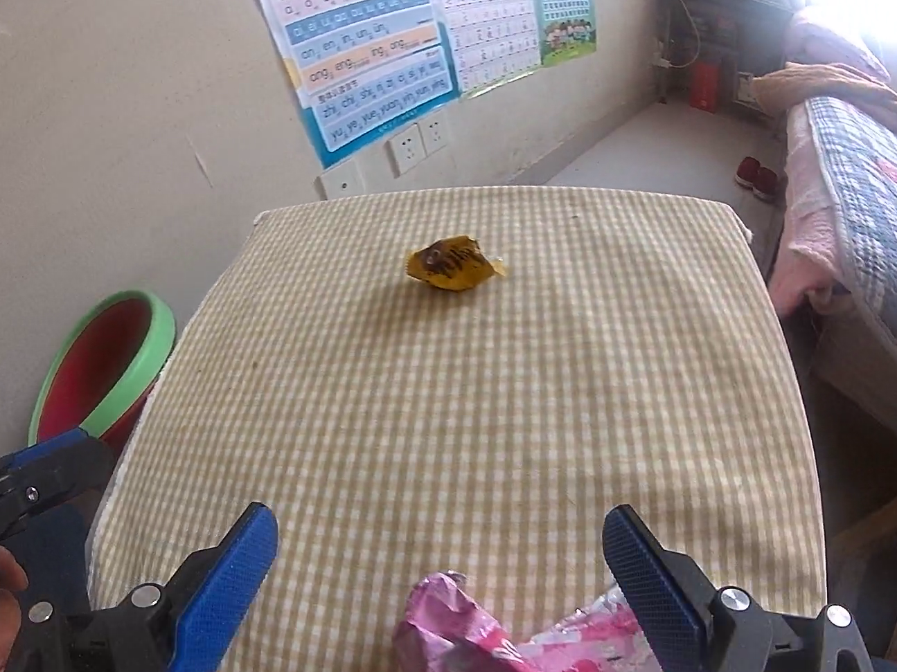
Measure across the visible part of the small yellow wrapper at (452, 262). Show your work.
Physical size ≈ 4.3 cm
Edge pixels: (443, 239), (463, 290)
Size in pixels = √((463 − 443)² + (290 − 239)²) = 55 px
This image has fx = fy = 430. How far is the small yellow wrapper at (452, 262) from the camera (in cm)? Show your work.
Distance = focal length × physical size / size in pixels = 430 × 4.3 / 55 = 33.6 cm
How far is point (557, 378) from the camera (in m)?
0.267
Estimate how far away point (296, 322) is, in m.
0.350
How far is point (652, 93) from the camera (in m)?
1.531
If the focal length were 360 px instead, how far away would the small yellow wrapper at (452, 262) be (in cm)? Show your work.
Distance = focal length × physical size / size in pixels = 360 × 4.3 / 55 = 28.1 cm
